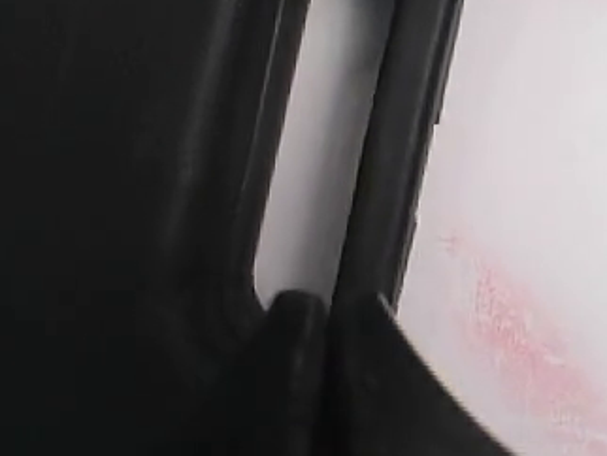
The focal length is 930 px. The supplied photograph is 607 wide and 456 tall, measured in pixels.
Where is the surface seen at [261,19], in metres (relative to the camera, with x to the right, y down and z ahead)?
(-0.009, -0.045, 0.199)

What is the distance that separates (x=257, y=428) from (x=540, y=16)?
0.176 metres

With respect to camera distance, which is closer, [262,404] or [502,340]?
[262,404]

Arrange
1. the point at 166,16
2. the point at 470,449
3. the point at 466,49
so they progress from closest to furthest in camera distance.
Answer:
the point at 470,449
the point at 166,16
the point at 466,49

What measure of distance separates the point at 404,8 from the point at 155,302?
0.272ft

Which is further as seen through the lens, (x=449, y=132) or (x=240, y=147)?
(x=449, y=132)

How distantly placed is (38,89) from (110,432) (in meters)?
0.075

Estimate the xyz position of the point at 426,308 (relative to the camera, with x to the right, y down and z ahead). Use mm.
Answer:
(32, 21, 243)

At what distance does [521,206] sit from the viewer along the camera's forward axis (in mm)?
236

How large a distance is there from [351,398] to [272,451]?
1.4 cm

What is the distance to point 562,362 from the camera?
23.7cm

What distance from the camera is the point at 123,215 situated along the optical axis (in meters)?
0.199

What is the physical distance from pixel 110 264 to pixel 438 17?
8.8cm

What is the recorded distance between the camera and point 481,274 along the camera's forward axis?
9.43 inches

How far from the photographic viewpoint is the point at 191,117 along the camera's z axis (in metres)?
0.196

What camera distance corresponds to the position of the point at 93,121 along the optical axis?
199 mm

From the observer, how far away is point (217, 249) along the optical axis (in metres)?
0.205

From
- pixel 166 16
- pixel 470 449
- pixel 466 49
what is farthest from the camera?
pixel 466 49

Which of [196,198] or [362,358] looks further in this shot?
[196,198]

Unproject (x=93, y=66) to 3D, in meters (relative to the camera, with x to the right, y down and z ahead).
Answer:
(-0.045, -0.035, 0.198)

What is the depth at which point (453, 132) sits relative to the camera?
0.780 ft

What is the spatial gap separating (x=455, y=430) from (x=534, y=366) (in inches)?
6.40

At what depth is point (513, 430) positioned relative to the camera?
0.241 meters
